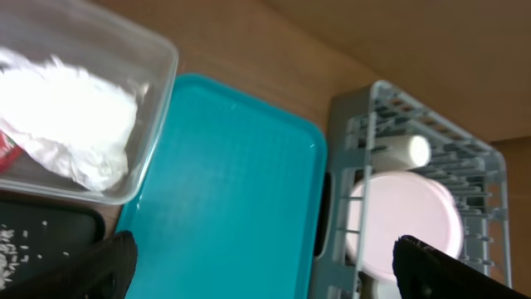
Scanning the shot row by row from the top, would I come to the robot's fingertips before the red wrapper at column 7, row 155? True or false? false
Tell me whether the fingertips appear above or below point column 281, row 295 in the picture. above
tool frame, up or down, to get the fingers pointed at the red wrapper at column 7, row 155 down
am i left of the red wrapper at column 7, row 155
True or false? false
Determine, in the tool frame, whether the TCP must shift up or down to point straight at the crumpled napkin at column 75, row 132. down
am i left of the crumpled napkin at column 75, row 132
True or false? false
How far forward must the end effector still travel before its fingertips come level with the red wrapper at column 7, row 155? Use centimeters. 18.2 cm
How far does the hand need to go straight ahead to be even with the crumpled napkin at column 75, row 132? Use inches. 8.1 in
